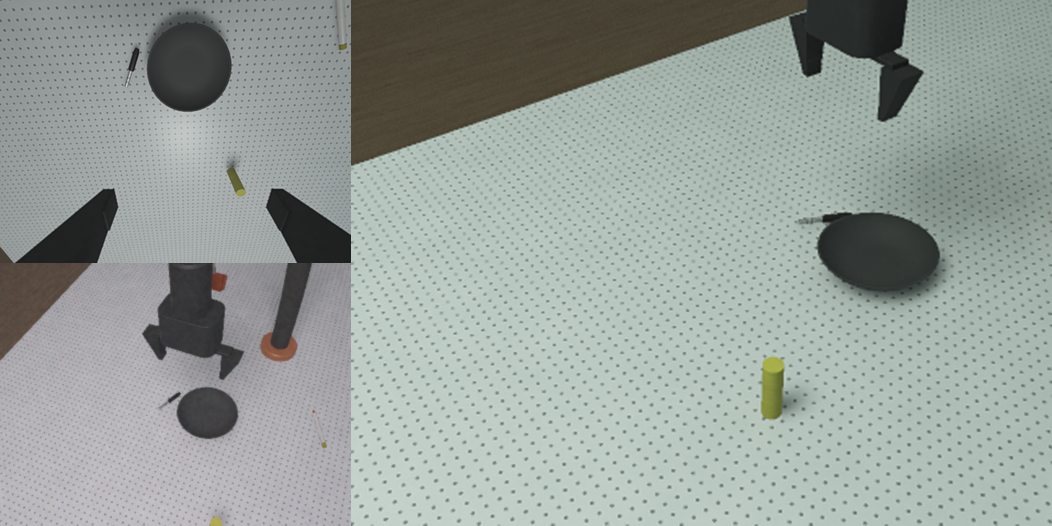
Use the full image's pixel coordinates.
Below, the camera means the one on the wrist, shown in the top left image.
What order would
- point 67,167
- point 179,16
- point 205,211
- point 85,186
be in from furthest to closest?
point 205,211
point 85,186
point 67,167
point 179,16

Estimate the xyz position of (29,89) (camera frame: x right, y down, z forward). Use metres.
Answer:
(-0.258, -0.074, 0.305)

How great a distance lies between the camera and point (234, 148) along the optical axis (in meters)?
0.369

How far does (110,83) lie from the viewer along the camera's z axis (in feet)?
0.995

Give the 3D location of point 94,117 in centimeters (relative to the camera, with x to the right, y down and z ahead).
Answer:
(-15.4, -2.8, 33.1)

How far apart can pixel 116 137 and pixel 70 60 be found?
0.156 m

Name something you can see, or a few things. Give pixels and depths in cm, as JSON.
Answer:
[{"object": "plug", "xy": [132, 65], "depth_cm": 28.1}, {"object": "bowl", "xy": [189, 67], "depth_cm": 28.9}, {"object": "pen", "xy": [341, 24], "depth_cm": 26.2}, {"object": "cylinder", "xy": [235, 182], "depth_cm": 35.2}]

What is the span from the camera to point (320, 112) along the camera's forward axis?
33.5cm

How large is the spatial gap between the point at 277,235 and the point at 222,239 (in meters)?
0.161

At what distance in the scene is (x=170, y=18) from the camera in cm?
26.2

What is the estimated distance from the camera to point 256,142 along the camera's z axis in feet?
1.191

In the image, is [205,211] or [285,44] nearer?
[285,44]

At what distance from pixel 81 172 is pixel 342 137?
569 mm

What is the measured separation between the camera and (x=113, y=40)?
273 millimetres

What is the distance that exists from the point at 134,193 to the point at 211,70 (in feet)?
1.074

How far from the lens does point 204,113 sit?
0.332 metres

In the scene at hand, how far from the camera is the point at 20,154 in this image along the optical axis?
36.6 cm

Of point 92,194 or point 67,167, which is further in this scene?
point 92,194
